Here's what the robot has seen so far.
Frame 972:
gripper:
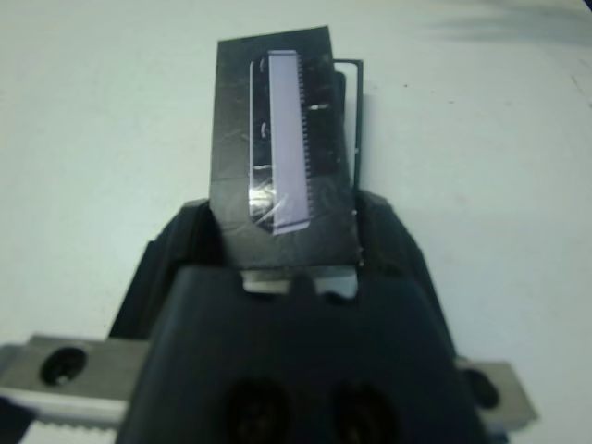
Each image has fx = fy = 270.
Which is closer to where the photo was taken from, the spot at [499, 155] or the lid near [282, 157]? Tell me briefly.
The lid near [282, 157] sits closer.

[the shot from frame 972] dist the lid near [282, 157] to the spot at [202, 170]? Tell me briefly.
Somewhere around 8.1 centimeters.

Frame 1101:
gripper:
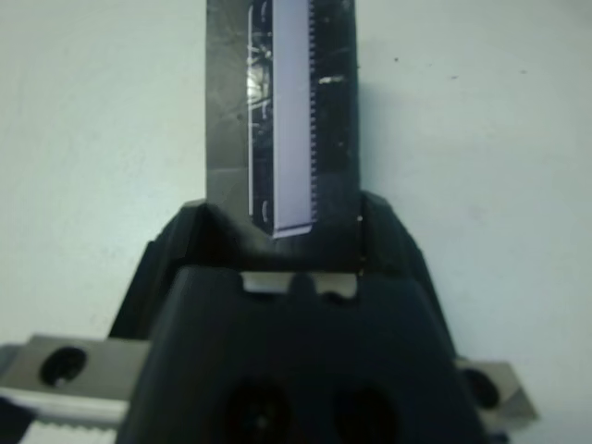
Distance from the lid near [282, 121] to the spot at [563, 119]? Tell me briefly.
Approximately 13.8 centimeters.

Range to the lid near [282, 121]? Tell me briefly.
9.1 centimeters, roughly.

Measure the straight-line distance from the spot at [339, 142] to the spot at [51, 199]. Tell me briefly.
15.1 centimeters

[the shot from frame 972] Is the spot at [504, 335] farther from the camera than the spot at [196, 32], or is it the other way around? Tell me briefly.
Looks like the spot at [196, 32].

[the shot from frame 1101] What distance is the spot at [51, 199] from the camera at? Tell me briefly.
Looks like 14.2 centimeters.

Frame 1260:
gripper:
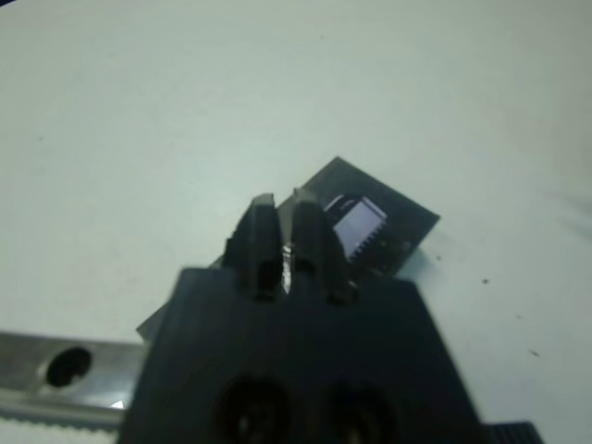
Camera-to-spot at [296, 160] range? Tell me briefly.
That's 14.8 centimeters.

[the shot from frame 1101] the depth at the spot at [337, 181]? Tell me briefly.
9.0 centimeters, roughly.

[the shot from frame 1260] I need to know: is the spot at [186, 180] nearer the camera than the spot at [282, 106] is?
yes

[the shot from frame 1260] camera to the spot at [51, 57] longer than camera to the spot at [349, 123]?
yes

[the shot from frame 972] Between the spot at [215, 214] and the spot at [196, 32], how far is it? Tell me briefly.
Straight line: 22.8 centimeters.

